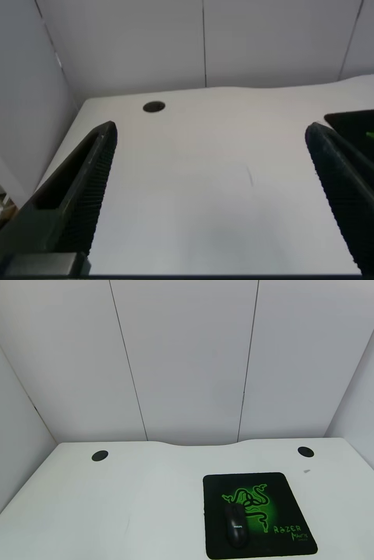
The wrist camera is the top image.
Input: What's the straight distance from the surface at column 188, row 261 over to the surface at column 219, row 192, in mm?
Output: Approximately 126 millimeters
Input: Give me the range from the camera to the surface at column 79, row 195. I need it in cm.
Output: Approximately 8.0 centimeters
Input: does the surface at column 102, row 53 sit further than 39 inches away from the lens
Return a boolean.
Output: False
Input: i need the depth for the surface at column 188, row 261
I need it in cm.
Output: Approximately 33.1 centimeters
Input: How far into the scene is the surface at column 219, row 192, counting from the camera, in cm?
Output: Approximately 41.8 centimeters
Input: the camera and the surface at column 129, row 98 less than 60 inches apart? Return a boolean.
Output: True
